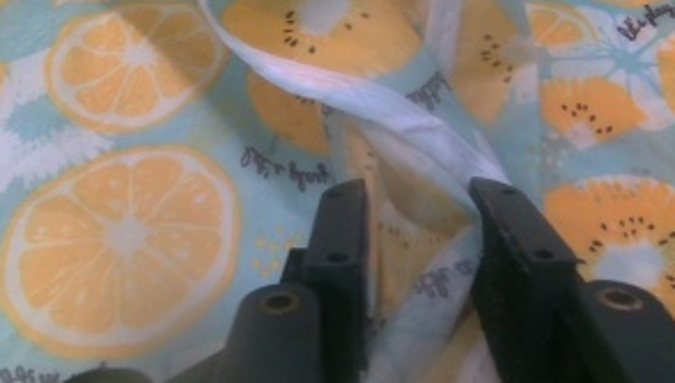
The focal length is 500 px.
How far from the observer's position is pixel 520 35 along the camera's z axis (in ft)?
0.362

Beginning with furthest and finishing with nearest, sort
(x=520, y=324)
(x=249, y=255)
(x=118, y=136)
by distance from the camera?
(x=118, y=136) → (x=249, y=255) → (x=520, y=324)

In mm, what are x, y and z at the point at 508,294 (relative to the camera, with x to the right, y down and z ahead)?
(26, 15, 73)

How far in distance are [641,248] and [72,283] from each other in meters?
0.121

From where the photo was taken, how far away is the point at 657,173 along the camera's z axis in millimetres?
109

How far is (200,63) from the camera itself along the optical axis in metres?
0.123

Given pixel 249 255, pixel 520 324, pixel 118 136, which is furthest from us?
pixel 118 136

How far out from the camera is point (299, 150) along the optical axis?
105mm

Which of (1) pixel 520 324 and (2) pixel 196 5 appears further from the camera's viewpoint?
(2) pixel 196 5

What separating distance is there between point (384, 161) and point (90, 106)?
8.1 centimetres

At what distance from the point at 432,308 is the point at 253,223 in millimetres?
40

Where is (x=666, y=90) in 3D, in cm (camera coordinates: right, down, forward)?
(8.3, -2.5, 11.9)

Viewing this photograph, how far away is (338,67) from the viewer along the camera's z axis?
0.357 ft

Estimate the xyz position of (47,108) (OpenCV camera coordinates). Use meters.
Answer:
(-0.074, -0.021, 0.132)

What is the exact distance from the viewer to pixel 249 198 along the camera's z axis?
0.337 feet

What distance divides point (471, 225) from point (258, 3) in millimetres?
74

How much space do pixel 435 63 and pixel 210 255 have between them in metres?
0.065

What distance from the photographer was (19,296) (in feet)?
0.358

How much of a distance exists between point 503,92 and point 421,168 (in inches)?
1.06

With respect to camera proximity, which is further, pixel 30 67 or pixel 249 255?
pixel 30 67

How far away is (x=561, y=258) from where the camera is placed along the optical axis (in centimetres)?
6.8

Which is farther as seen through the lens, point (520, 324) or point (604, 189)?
point (604, 189)

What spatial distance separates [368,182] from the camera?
0.099m
